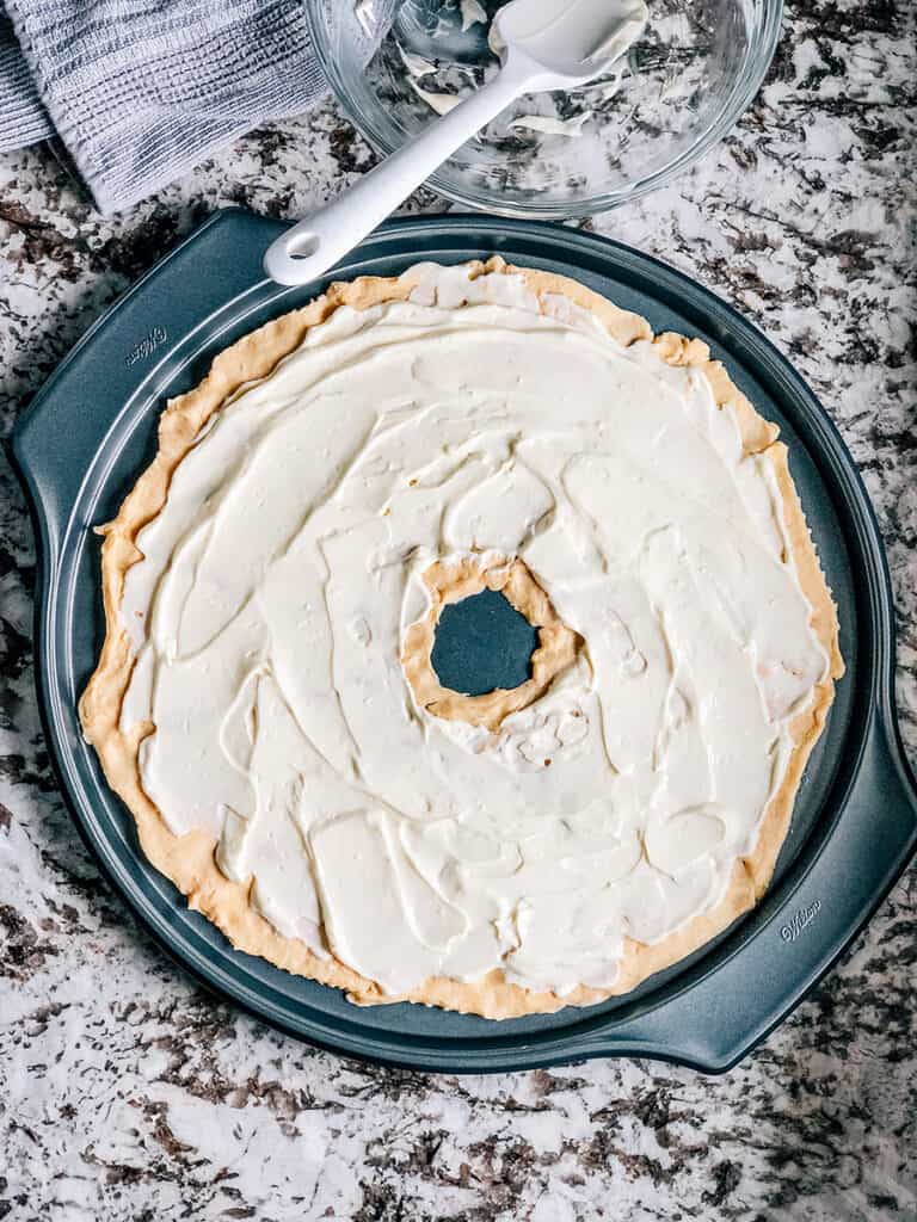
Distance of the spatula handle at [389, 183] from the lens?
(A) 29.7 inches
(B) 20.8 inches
(A)
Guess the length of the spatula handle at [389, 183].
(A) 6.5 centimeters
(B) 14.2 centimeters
(B)
